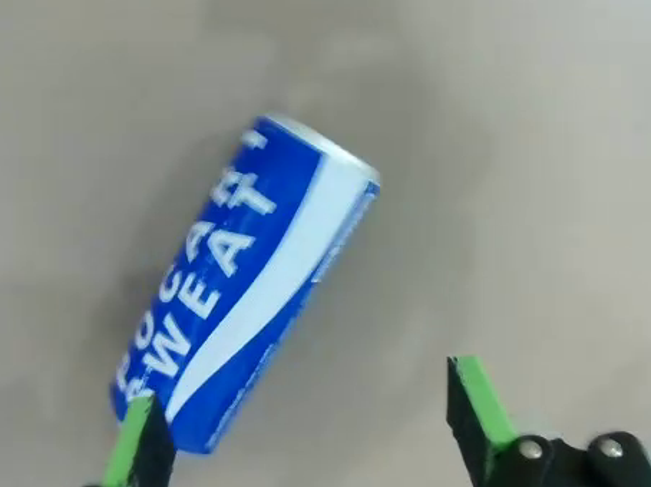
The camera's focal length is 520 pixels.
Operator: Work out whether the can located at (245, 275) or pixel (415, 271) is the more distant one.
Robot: pixel (415, 271)
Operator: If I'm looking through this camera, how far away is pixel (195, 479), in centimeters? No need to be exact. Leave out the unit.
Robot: 24
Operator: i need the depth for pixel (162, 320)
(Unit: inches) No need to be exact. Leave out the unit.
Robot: 7
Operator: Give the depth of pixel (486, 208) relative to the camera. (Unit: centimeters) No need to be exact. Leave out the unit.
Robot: 25
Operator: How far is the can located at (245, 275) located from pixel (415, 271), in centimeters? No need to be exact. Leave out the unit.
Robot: 10
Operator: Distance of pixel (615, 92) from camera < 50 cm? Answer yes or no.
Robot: Yes
